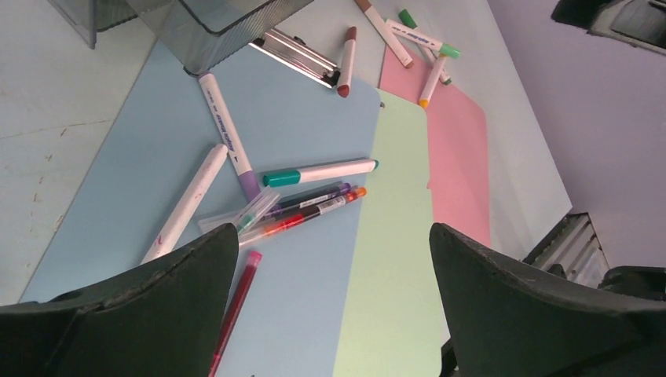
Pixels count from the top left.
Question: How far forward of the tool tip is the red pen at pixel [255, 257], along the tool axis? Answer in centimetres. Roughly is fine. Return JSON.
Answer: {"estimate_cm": 5}

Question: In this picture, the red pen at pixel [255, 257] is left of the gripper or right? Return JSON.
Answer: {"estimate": "left"}

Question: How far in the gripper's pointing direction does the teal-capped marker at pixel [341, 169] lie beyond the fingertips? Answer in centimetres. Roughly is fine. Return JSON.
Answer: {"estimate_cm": 14}

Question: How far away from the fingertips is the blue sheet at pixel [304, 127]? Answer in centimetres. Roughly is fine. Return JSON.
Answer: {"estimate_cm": 19}

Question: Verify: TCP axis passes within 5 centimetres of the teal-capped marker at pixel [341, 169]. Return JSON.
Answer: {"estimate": false}

